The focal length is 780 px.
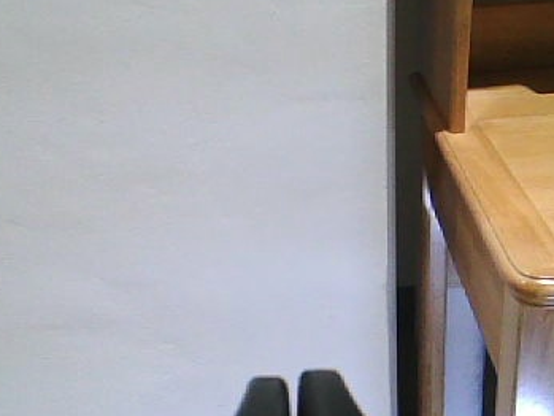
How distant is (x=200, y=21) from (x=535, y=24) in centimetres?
44.1

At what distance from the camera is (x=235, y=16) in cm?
75.3

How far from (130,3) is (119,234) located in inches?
9.64

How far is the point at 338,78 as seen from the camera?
776 mm

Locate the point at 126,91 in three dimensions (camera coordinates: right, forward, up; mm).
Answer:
(-149, 784, 115)

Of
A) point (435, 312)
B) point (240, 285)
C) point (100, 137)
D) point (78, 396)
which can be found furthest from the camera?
point (435, 312)

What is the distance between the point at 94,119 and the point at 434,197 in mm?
371

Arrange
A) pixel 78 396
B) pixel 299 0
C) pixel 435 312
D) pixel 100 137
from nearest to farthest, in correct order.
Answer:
pixel 299 0
pixel 100 137
pixel 78 396
pixel 435 312

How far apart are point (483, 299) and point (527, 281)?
114 millimetres

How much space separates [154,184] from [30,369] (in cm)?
28.6

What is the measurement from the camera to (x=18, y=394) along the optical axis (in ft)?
3.093

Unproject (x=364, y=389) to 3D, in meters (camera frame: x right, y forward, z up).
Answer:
(0.105, 0.939, -0.219)

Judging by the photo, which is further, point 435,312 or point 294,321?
point 435,312

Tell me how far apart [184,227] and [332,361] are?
0.241m

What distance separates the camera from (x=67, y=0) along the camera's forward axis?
0.748 m

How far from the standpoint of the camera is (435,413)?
1203 millimetres

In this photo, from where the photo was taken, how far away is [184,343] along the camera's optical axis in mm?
912

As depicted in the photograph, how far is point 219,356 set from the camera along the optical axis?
0.920 meters

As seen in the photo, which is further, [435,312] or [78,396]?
[435,312]

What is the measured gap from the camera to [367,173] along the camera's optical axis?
0.819 meters

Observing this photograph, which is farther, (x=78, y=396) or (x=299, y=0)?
(x=78, y=396)

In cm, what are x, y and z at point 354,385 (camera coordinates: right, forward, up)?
(9.3, 93.6, -21.2)

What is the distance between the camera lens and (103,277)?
87.4cm
